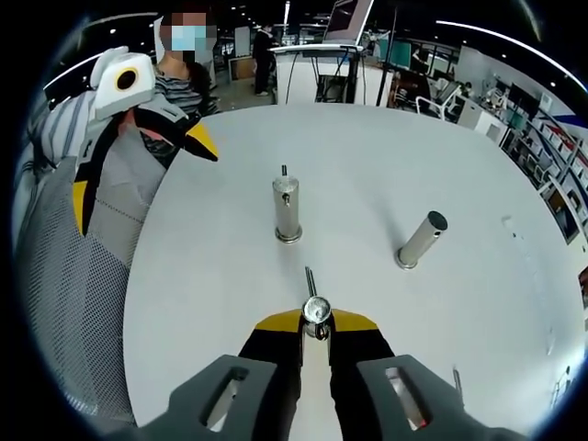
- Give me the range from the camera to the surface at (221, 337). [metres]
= 0.129
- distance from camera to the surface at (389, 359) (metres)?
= 0.055
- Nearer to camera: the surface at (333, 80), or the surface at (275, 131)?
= surface at (275, 131)
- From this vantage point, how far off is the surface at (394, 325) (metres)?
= 0.138
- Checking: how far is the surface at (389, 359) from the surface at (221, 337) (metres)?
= 0.131
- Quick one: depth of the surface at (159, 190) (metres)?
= 0.235
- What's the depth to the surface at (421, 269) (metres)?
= 0.171
